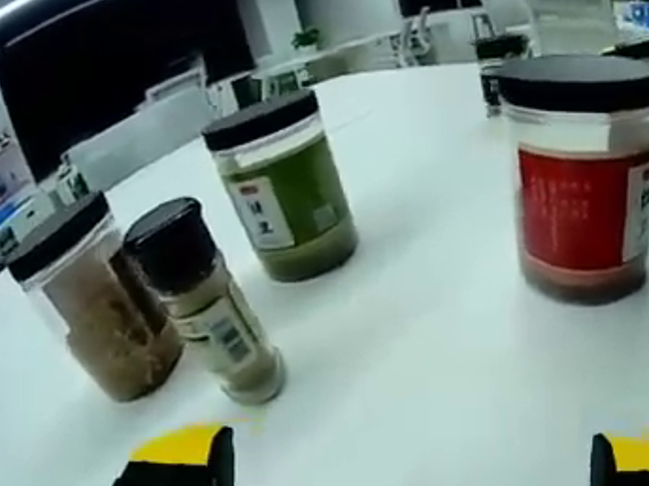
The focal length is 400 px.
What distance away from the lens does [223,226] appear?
1.407ft

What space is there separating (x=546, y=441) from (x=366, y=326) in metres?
0.12

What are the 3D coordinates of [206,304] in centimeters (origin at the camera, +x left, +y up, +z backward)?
(5.3, -2.7, -17.2)

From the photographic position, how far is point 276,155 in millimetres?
244

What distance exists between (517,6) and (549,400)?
2688 millimetres

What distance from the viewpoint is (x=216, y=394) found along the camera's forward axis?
218 millimetres

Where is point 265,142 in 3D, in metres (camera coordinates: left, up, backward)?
(0.038, 0.062, -0.239)

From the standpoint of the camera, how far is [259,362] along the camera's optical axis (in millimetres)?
196

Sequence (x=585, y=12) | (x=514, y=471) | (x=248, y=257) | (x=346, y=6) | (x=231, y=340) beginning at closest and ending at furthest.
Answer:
(x=514, y=471) < (x=231, y=340) < (x=248, y=257) < (x=585, y=12) < (x=346, y=6)

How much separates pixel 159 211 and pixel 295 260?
12.2cm

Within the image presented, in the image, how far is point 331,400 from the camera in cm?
18.8

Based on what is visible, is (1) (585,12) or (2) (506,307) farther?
(1) (585,12)

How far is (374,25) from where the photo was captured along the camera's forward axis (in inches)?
200.40

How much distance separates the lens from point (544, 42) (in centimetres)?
154.8

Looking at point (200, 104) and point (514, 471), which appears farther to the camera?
point (200, 104)

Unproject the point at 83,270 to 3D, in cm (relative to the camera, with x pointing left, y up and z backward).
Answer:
(14.2, -1.4, -20.3)

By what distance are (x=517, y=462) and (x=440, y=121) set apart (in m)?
0.48

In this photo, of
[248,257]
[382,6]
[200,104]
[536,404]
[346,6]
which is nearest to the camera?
[536,404]

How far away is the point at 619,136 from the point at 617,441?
0.12m

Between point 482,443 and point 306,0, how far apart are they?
22.491ft

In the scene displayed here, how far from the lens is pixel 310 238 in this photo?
272 mm

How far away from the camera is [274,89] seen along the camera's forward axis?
436.6cm

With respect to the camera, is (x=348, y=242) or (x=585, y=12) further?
(x=585, y=12)
